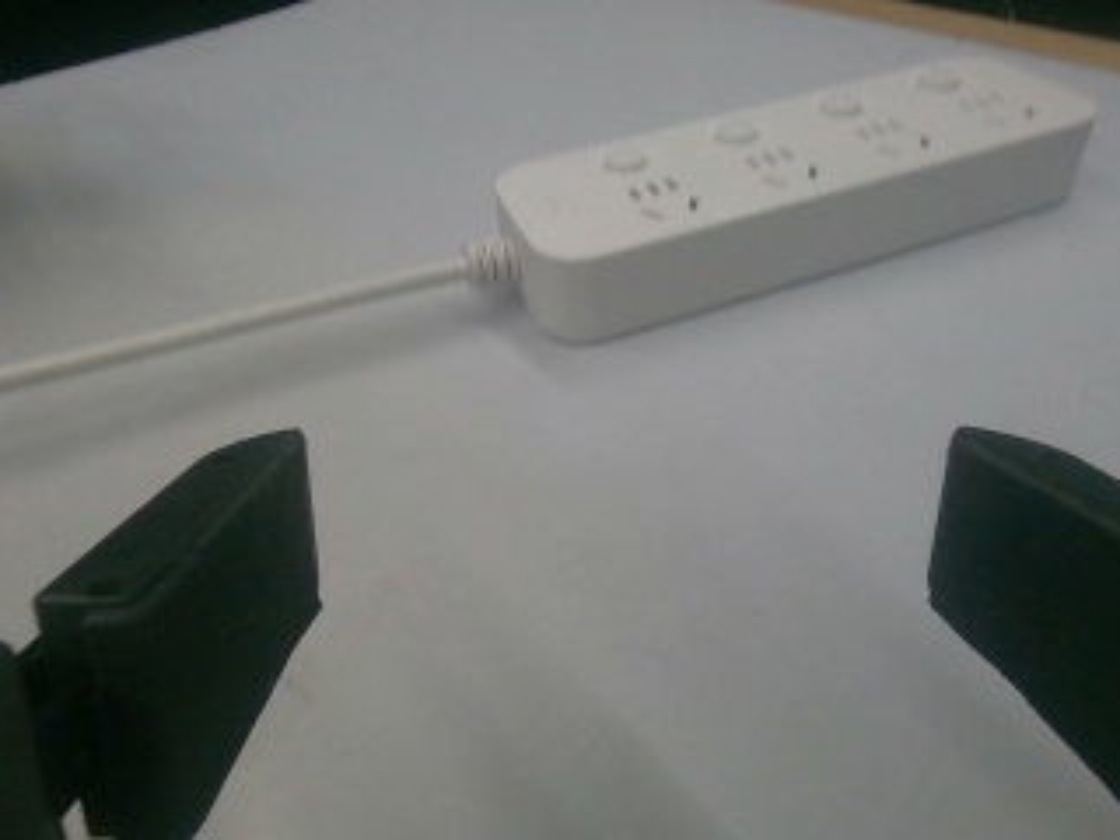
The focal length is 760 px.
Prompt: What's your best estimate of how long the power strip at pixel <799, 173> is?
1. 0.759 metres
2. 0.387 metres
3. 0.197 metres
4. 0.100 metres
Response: 3.

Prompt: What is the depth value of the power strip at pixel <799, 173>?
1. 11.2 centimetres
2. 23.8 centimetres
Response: 2.

